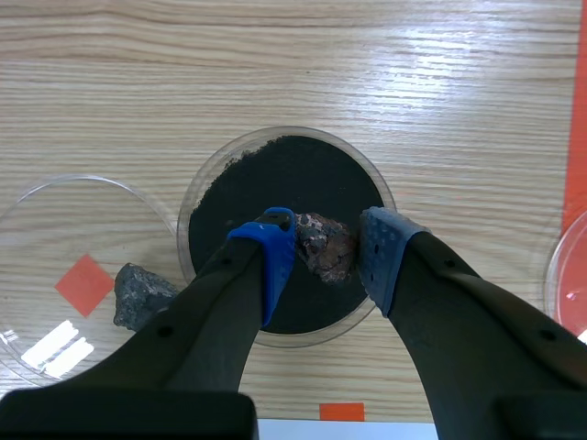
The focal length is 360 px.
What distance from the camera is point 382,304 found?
0.131 meters

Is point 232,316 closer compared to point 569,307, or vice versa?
point 232,316

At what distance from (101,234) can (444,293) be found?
0.144m

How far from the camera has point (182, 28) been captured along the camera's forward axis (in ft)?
0.523

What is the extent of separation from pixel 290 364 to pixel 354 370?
1.16 inches

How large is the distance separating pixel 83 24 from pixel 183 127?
64 millimetres

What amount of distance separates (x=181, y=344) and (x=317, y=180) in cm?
10.2

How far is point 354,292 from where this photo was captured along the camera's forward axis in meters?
0.159

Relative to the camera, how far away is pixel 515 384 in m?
0.071

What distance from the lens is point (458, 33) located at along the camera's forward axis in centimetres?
15.9

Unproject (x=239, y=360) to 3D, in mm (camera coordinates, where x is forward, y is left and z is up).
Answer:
(107, 17, -40)

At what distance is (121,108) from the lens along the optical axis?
160 mm

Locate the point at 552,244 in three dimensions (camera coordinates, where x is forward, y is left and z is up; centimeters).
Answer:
(16.2, -11.6, -0.8)

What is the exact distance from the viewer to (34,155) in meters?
0.161

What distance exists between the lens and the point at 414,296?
11.2 centimetres

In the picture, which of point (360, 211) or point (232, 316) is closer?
point (232, 316)

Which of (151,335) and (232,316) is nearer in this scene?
(151,335)

